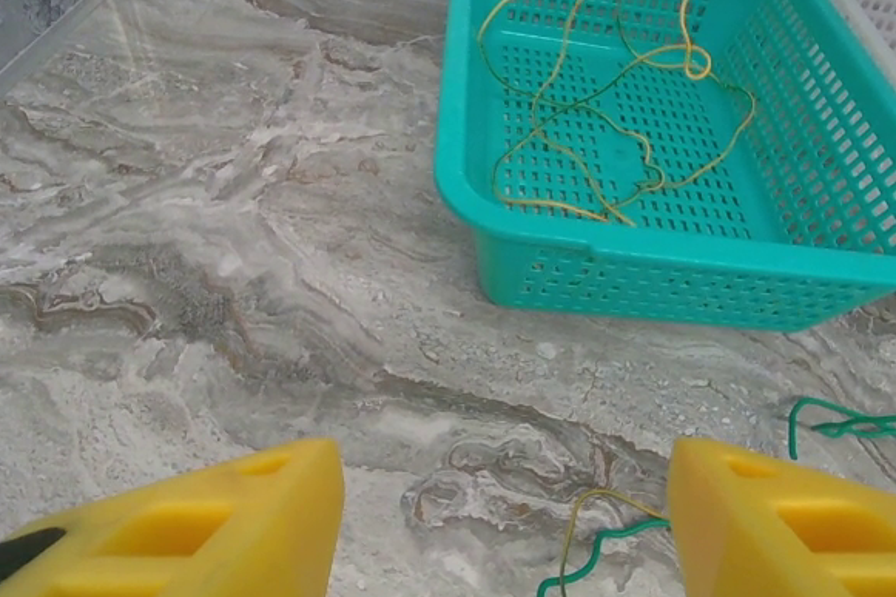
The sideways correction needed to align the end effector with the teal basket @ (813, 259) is 5 inches to the right.
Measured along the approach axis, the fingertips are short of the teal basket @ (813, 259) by 6 inches.
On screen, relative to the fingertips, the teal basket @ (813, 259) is higher.
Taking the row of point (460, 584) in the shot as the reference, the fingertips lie above it.
